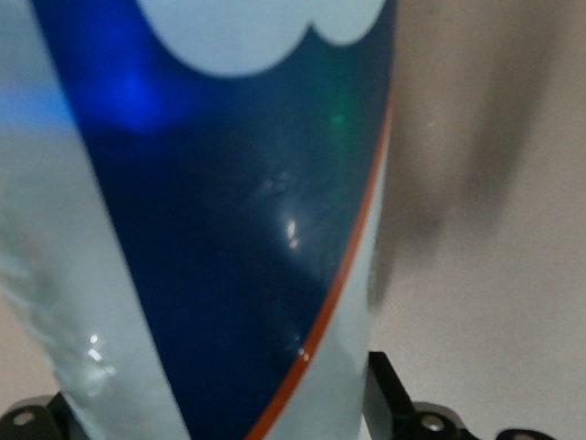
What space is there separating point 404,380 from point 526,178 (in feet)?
0.338

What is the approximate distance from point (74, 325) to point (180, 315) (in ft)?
0.099

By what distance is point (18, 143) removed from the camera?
98 millimetres

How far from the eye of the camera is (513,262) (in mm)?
151

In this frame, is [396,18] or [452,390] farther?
[452,390]

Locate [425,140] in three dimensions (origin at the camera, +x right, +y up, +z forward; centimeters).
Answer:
(3.6, 2.2, 12.2)

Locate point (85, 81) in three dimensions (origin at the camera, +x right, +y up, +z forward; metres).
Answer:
(-0.045, 0.030, 0.091)

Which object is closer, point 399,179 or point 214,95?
point 214,95

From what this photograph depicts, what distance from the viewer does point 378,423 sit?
13.1 cm

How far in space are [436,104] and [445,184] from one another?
26 millimetres

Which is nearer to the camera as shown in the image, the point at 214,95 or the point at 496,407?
the point at 214,95

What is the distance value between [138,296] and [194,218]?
2.3 cm

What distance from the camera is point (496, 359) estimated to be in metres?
0.184

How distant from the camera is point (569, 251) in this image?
0.149 meters

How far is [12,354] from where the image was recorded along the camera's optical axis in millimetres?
171

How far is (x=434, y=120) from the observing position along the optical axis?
11.9 centimetres

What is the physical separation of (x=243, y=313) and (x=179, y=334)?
1.7cm

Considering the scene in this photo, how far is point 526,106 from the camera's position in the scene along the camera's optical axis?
117mm

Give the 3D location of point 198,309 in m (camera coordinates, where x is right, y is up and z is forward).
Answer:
(-0.023, -0.022, 0.107)

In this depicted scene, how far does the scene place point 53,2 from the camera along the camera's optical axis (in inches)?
3.24

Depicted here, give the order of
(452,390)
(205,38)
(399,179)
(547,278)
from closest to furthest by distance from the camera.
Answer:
(205,38), (399,179), (547,278), (452,390)

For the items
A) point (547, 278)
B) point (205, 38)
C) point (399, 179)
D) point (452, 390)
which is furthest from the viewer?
point (452, 390)
